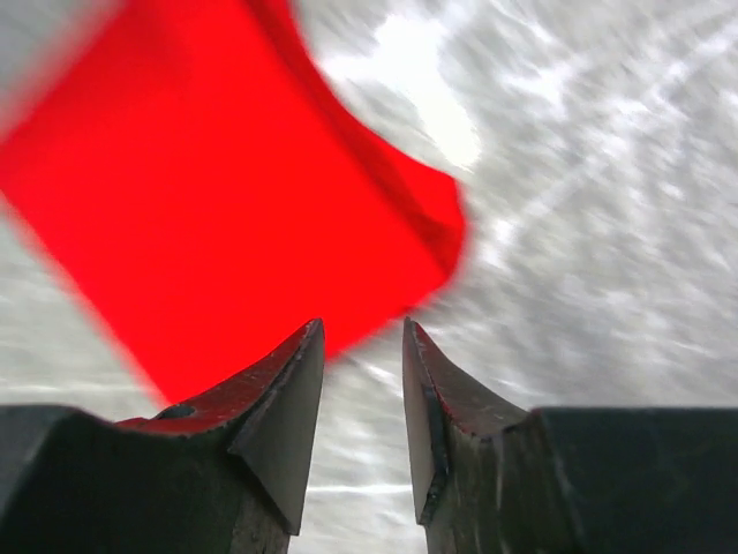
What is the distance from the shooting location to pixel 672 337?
23.5 cm

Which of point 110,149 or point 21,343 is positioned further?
point 21,343

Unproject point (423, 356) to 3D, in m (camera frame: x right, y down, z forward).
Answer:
(0.011, 0.020, 0.110)

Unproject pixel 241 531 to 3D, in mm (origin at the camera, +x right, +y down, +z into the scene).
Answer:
(-22, 41, 72)

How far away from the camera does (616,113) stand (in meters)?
0.226

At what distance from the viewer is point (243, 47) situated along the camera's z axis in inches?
10.01

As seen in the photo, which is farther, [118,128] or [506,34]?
[118,128]

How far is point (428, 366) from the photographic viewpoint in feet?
0.334

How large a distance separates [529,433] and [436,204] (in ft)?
0.727

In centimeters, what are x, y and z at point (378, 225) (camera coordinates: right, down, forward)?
(0.0, -2.8, 25.7)

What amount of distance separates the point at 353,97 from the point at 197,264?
0.452 ft

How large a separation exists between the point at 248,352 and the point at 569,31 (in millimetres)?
252

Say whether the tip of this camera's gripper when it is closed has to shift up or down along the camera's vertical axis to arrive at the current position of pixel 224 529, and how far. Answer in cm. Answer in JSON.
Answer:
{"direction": "down", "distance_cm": 1.9}

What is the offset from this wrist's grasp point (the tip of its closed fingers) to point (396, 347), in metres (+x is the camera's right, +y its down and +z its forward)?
(0.016, 0.025, 0.120)

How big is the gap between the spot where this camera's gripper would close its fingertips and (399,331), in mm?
120

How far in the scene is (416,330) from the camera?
134 millimetres

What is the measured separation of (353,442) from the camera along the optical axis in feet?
0.932

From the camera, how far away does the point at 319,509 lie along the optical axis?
0.971 feet

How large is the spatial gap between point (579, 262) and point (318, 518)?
0.230 m

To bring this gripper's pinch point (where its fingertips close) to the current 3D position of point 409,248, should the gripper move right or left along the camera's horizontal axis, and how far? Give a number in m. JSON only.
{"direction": "right", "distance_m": 0.023}

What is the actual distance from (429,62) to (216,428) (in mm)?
230

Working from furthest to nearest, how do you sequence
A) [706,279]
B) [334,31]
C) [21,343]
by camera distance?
[21,343] > [334,31] > [706,279]

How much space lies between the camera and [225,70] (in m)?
0.258

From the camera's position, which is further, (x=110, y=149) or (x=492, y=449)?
(x=110, y=149)

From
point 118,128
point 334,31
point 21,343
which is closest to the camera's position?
point 334,31

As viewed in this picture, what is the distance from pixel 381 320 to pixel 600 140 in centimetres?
15.0

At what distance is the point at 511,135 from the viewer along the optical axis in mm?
238
